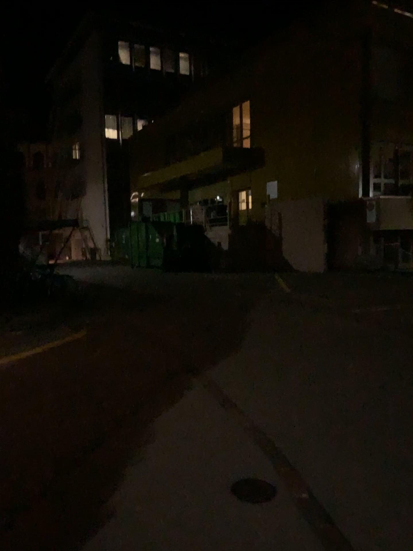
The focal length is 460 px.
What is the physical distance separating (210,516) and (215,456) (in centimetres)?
67

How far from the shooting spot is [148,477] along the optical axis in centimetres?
282

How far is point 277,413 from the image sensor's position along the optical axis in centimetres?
388

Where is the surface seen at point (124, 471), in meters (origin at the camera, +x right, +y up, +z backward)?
(-0.51, -1.27, -2.90)

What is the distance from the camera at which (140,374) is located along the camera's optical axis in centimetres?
496

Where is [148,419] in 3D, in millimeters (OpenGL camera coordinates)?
(-464, -1218, -3727)

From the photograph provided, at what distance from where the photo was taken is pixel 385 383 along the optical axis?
181 inches

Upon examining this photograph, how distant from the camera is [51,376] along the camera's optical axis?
16.1 ft

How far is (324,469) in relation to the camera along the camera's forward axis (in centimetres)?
294

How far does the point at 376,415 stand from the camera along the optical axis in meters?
3.82

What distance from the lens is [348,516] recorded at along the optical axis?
96.6 inches

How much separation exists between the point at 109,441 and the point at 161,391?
111 cm

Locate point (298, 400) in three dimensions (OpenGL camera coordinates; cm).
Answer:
(85, -119, -417)

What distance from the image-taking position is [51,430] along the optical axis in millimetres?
3504
